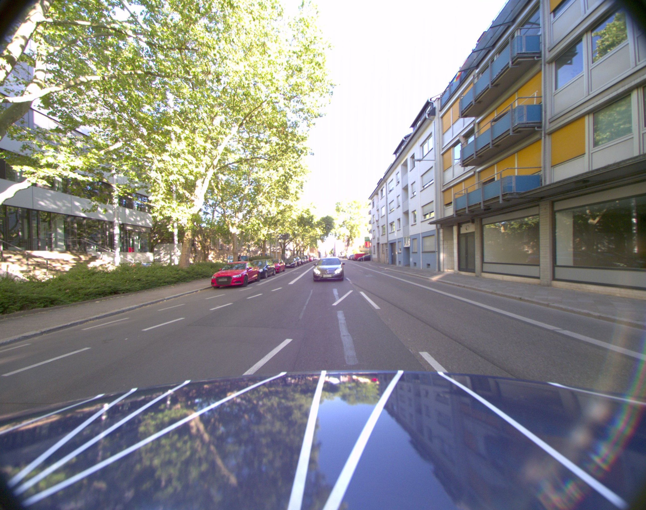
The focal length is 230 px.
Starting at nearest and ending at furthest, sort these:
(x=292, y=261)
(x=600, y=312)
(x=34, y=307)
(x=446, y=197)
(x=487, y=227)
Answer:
(x=600, y=312) < (x=34, y=307) < (x=487, y=227) < (x=446, y=197) < (x=292, y=261)

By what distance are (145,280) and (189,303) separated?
4.15m

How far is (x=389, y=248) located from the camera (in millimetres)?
32119

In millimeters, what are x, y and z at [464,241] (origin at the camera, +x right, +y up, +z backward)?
(8983, 1033, -14574)

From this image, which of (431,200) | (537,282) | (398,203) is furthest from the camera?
(398,203)

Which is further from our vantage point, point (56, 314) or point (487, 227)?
point (487, 227)

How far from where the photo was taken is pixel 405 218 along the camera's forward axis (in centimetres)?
2599

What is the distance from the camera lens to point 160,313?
7613 mm

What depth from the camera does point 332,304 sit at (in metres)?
7.76

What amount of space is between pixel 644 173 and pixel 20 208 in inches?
1234

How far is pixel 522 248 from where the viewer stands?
41.9 feet

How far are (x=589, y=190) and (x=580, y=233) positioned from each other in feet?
25.2

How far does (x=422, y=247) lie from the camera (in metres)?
20.7

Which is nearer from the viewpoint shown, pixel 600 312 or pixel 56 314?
pixel 600 312

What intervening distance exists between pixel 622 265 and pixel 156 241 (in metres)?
46.9

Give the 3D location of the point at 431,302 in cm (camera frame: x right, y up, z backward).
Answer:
(369, -156, -780)

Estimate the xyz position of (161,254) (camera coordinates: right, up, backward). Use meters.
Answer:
(-26.46, 0.56, -36.94)

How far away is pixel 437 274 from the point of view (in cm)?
1660

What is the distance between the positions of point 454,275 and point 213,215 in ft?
112

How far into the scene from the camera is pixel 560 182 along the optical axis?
8.48 m

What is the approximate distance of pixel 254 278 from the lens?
1401 centimetres

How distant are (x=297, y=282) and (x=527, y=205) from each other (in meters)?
12.1

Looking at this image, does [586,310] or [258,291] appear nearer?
[586,310]
